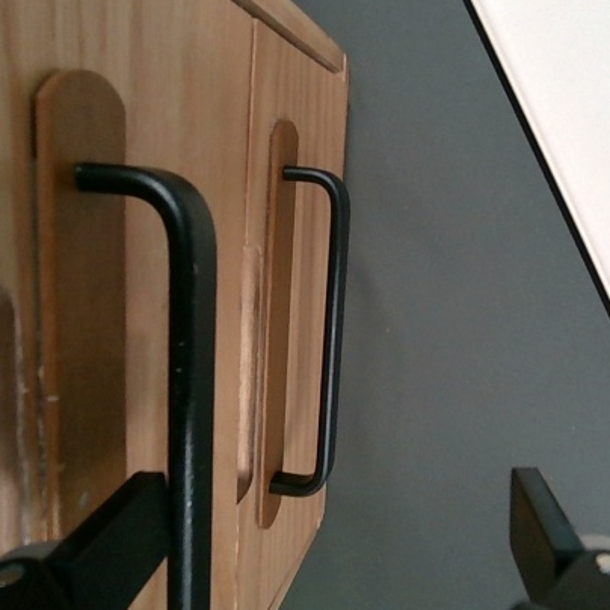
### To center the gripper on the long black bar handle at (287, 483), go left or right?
left

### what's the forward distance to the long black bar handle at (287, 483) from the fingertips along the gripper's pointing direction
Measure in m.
0.144

